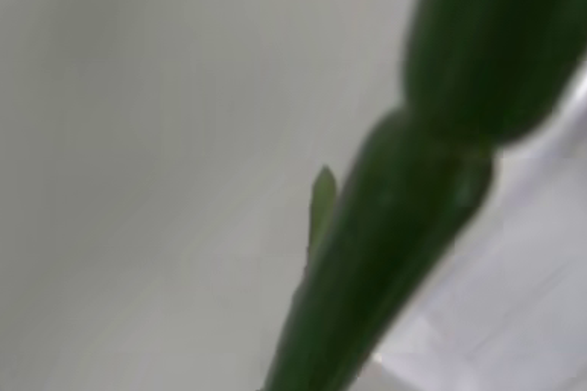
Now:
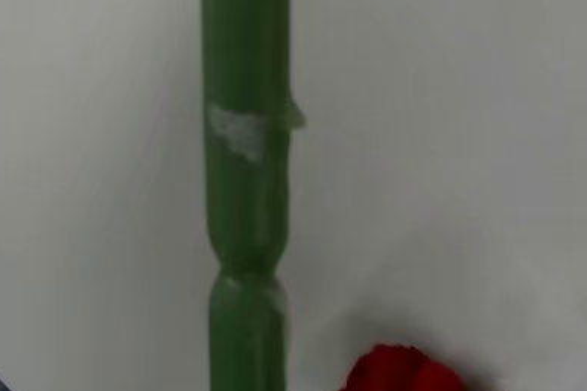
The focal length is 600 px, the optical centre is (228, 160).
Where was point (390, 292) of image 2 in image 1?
[189, 145]
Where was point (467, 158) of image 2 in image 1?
[242, 18]
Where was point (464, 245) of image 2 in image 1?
[245, 96]
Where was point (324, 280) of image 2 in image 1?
[134, 140]
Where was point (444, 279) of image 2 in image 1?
[232, 127]
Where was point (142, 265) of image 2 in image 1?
out of view
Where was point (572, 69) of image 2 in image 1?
out of view
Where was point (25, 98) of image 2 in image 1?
out of view
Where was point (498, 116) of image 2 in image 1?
out of view
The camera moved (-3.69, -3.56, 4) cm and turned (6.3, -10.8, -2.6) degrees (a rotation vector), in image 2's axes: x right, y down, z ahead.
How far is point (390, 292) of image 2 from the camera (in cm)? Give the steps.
Match in image 1: (189, 145)
Lens distortion: small
With the camera's turn undone = (189, 145) rotated by (-6.3, 10.8, 2.6) degrees = (302, 212)
Shift in x = 302 - 390 = -88 px
Pixels from centre = 302 - 228 = 74 px
Depth = (focal length * move right - pixels from centre * move ahead) / shift = (600 * (-3.69) - 74 * 4) / (-88) = (-2214 - 296) / (-88) = -2510 / (-88) = 28.5 cm
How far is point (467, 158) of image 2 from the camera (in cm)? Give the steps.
Match in image 1: (242, 18)
Lens distortion: small
With the camera's turn undone = (242, 18) rotated by (-6.3, 10.8, 2.6) degrees = (361, 87)
Shift in x = 361 - 467 = -106 px
Pixels from centre = 361 - 228 = 133 px
Depth = (focal length * move right - pixels from centre * move ahead) / shift = (600 * (-3.69) - 133 * 4) / (-106) = (-2214 - 532) / (-106) = -2746 / (-106) = 25.9 cm
